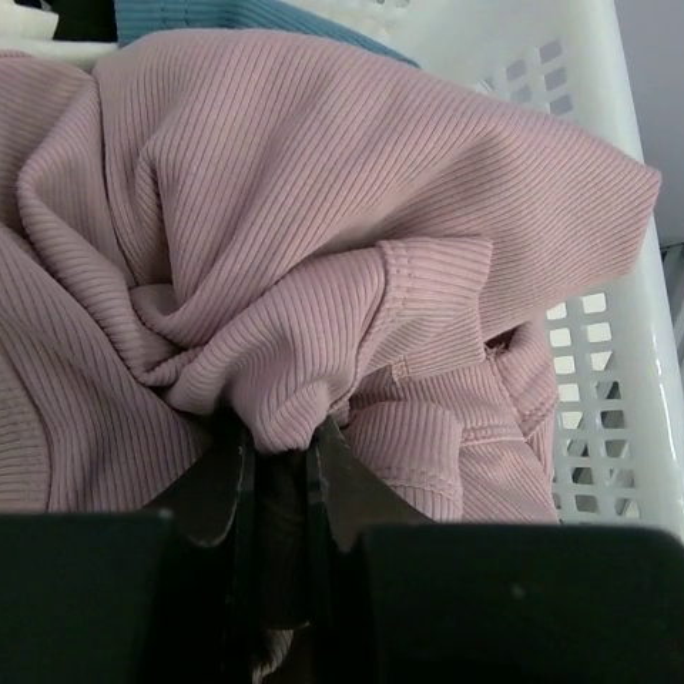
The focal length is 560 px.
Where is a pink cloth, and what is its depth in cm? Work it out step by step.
Location: (288, 228)
Edge pixels: (243, 419), (250, 31)
Span in pixels = sqrt((250 - 243)**2 + (419 - 31)**2) = 388 px
Real span ~ 8.1 cm
Depth = focal length * real span / span in pixels = 560 * 8.1 / 388 = 11.7 cm
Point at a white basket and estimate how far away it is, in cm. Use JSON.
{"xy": [547, 56], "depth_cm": 19.5}
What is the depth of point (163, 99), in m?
0.120
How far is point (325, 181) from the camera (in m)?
0.107
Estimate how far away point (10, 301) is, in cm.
11.5
